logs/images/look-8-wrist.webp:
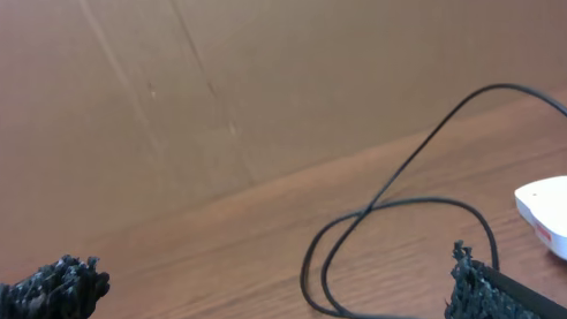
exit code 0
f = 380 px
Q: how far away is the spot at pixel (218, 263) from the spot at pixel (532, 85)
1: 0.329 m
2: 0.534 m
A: 2
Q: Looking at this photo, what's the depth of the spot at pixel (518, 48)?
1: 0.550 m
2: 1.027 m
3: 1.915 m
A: 1
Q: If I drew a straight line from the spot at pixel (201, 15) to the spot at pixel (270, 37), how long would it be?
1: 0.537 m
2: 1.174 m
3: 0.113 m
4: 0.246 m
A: 3
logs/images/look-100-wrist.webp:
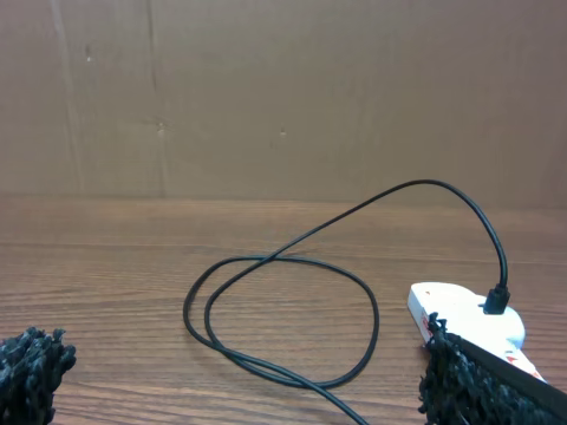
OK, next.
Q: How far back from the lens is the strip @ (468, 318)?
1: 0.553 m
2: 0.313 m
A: 2
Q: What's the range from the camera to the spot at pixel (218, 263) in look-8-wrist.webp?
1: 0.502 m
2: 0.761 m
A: 1
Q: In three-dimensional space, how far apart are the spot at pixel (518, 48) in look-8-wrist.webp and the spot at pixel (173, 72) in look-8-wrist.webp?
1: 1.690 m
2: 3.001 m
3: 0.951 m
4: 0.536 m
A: 4
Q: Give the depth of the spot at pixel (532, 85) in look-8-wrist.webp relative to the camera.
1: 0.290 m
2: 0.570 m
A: 2
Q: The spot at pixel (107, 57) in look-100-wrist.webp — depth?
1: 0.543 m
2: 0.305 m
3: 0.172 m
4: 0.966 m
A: 1
